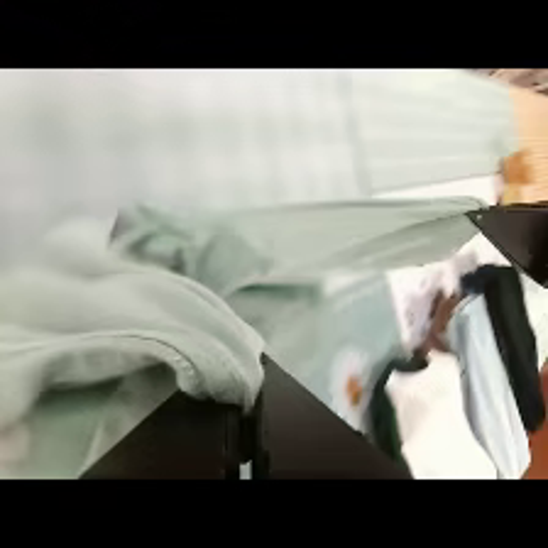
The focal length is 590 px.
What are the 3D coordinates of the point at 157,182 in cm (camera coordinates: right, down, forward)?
(-9.4, -9.8, 56.8)

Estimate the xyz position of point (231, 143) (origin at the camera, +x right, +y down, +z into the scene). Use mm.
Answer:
(-27, -157, 658)

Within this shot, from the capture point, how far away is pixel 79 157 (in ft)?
1.636

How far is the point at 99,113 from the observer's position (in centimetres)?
51.6

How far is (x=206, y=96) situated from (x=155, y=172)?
0.404ft

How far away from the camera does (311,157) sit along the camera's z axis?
0.764m

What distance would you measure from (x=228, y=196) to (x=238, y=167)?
4.8cm

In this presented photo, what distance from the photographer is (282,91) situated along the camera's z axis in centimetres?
74.6

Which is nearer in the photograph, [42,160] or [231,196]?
[42,160]

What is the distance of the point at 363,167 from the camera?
847mm

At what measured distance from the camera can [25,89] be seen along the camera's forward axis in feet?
1.511

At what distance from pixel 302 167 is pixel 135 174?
0.872ft

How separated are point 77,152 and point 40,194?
0.175 ft

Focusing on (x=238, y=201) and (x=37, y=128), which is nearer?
(x=37, y=128)

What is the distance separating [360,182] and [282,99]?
0.173 metres

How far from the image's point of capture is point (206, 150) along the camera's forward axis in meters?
0.626

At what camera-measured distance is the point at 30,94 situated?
0.464 metres

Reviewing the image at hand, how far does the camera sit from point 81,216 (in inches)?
19.52

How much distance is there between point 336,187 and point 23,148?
0.442 m

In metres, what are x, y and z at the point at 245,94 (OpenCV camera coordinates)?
(-0.011, -0.222, 0.688)
